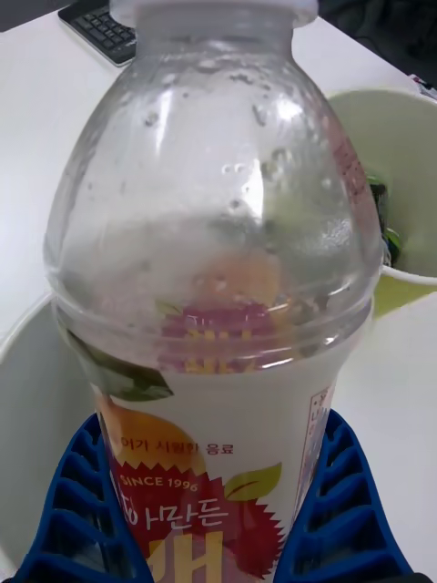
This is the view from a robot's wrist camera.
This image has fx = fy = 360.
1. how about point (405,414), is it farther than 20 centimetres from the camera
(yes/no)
Yes.
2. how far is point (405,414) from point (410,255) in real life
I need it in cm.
The distance is about 19.6 centimetres.
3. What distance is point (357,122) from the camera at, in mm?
359 millimetres from the camera.
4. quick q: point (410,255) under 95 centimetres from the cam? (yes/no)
Yes.
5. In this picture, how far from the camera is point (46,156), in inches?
Roughly 21.1 inches from the viewpoint.
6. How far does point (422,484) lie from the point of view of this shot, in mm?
Around 409 millimetres.
